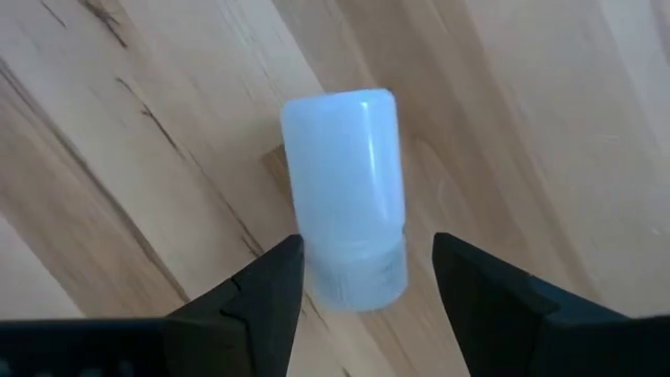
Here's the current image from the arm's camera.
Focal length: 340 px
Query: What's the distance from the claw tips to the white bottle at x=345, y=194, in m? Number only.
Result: 0.025
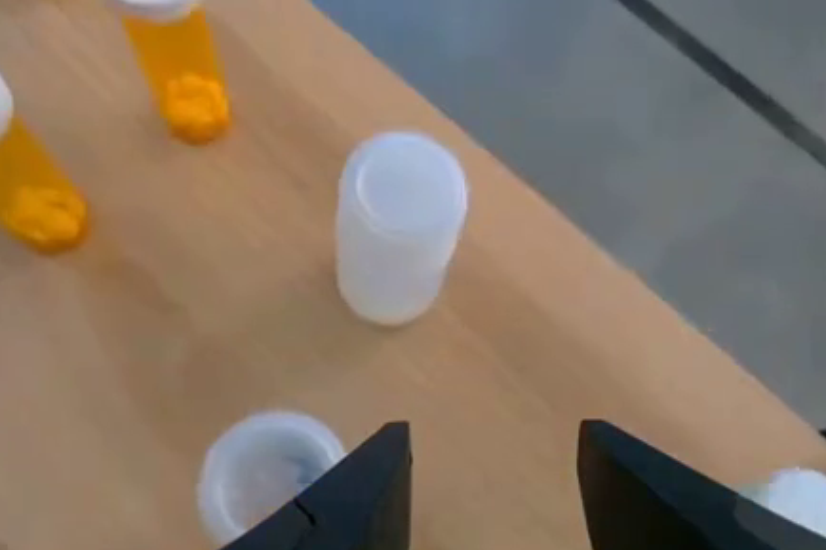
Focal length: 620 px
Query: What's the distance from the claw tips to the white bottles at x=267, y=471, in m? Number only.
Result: 0.055
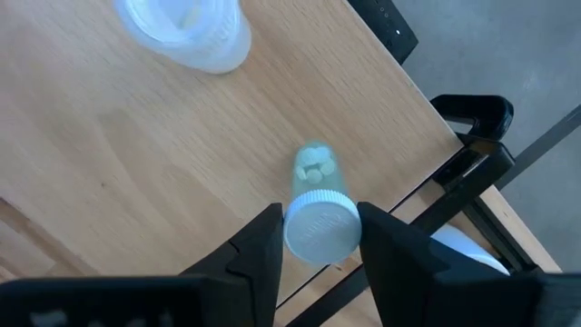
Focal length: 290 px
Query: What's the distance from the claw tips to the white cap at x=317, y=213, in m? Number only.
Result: 0.016
